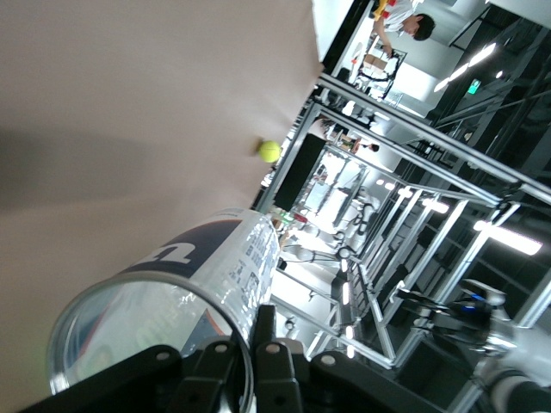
<question>Depth of the surface at x=139, y=375 from the viewer?
Options: 179 mm | 316 mm | 102 mm | 558 mm</question>
<answer>102 mm</answer>
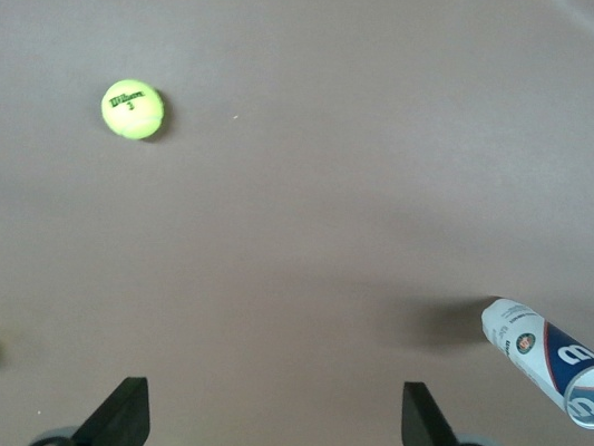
<question>Depth of the surface at x=395, y=228 from the viewer?
Options: 616 mm | 2523 mm | 1246 mm | 304 mm</question>
<answer>616 mm</answer>
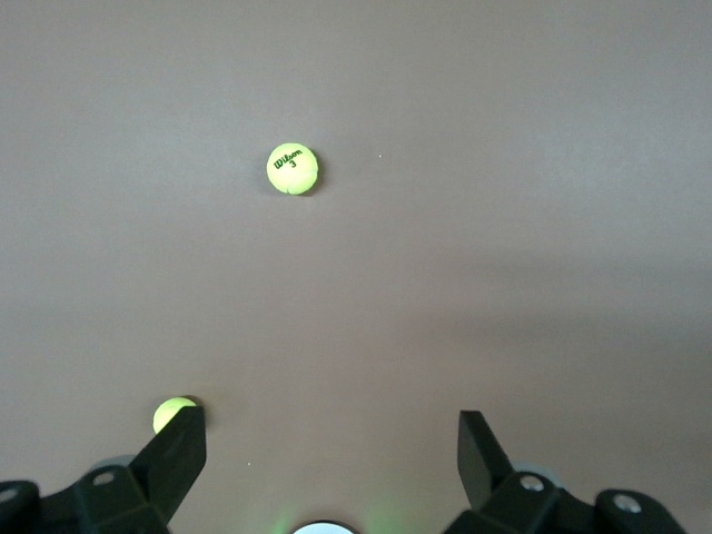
<question>Depth of the surface at x=346, y=268 from the viewer?
Options: 976 mm | 646 mm | 1473 mm</question>
<answer>646 mm</answer>
